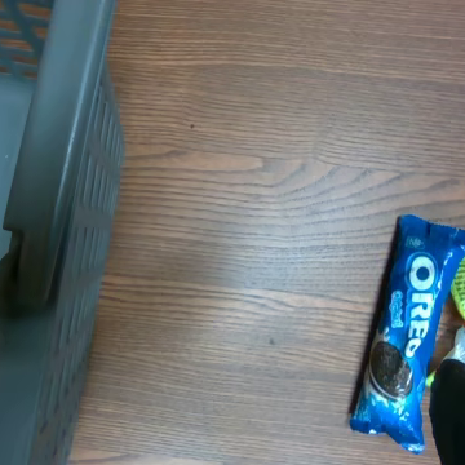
**Question:** Is the Oreo pack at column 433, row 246 still farther away than 0.4 m along the line the tool tip is pointing? Answer yes or no.
**Answer:** no

**Question:** The Oreo pack, left or right of the fingertips, and how much, in meters?
**Answer:** 0.199 right

